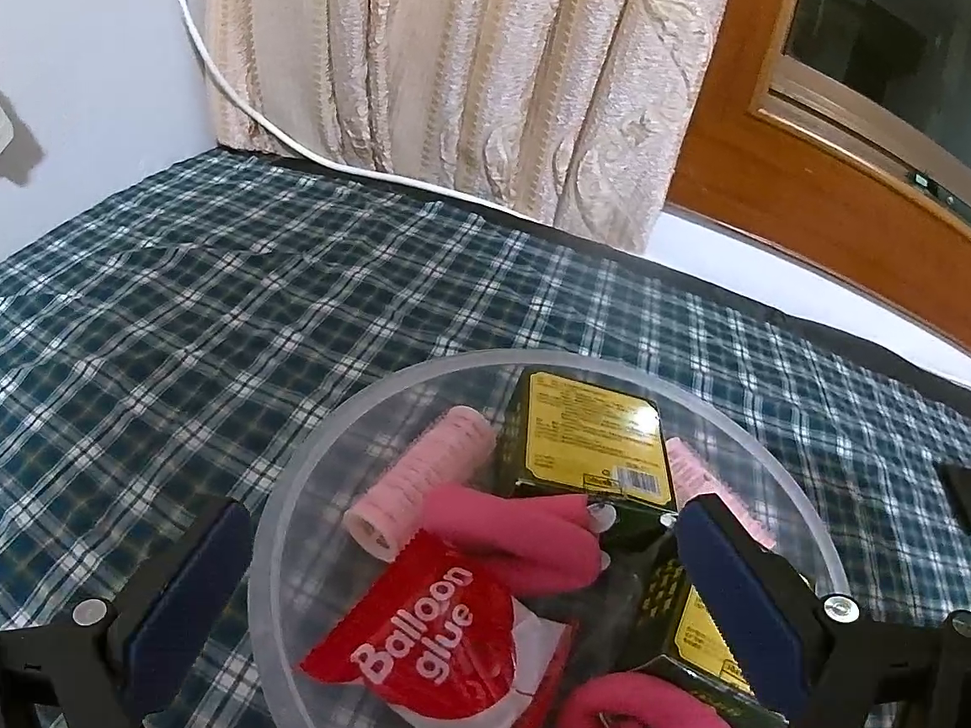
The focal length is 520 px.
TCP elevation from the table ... 6.7 cm
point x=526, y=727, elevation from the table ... 2.4 cm
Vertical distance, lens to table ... 17.3 cm
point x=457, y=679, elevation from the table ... 2.5 cm
